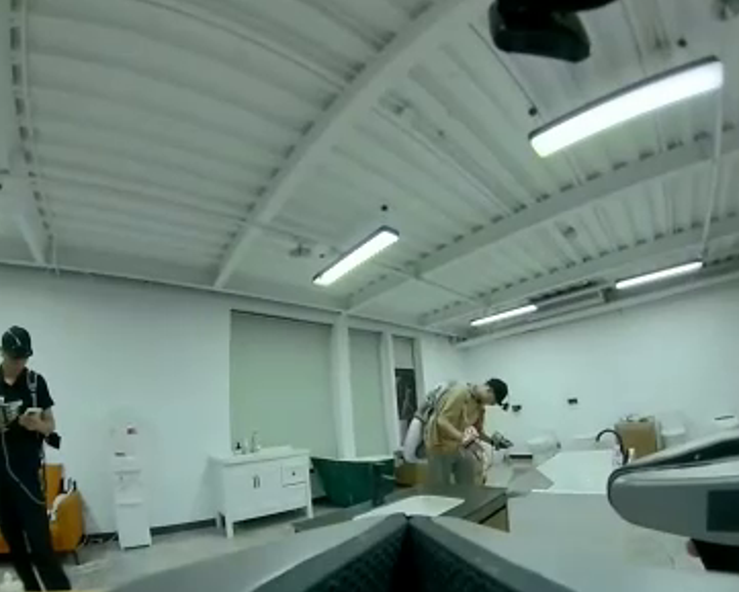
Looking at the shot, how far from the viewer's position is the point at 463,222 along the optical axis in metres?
2.893

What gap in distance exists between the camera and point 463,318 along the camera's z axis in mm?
5000

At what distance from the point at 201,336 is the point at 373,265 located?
2.113m

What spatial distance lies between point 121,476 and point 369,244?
2.979 metres

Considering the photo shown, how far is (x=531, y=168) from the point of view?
221.2cm

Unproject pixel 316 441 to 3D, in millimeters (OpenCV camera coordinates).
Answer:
(-745, 1904, 3798)

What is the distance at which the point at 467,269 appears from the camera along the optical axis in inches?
151.59

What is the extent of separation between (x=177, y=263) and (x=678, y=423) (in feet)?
22.814

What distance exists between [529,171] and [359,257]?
154.9cm

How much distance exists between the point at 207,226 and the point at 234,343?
1.476m

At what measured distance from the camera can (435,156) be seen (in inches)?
84.92

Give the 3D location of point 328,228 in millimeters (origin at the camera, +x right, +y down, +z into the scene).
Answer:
(-378, -629, 2929)

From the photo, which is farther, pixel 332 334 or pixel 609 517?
pixel 332 334

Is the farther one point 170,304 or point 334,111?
point 170,304

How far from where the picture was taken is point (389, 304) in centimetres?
484.0

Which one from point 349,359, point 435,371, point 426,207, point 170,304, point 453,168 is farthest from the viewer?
point 435,371

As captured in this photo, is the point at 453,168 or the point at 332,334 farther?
the point at 332,334

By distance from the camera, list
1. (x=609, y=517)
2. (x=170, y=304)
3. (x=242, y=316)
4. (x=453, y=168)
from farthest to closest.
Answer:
(x=242, y=316) > (x=170, y=304) > (x=453, y=168) > (x=609, y=517)

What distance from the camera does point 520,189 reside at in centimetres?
243.9

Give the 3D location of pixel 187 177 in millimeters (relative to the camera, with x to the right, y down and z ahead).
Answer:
(-1313, -902, 2138)

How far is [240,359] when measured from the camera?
3.558 metres

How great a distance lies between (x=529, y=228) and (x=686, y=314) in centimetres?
345.3

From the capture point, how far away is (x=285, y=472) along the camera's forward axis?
9.482 ft
